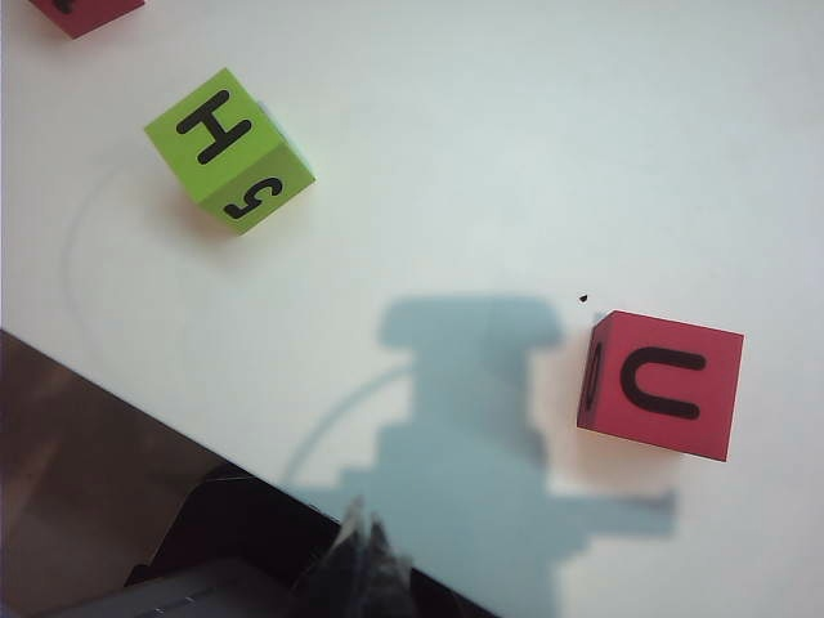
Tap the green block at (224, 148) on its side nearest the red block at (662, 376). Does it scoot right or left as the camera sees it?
left
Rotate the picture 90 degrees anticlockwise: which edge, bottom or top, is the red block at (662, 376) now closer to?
top
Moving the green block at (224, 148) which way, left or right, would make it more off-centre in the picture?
left
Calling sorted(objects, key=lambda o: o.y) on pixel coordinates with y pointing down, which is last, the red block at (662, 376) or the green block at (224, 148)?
the red block
